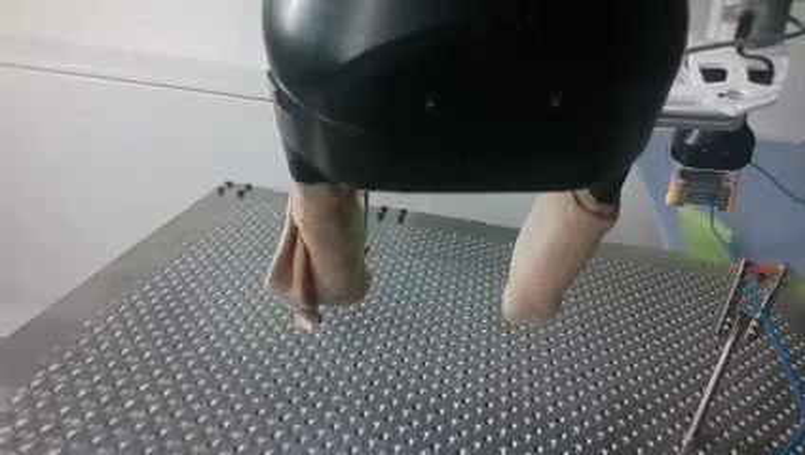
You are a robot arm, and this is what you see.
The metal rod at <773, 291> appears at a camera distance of 42.0 cm.
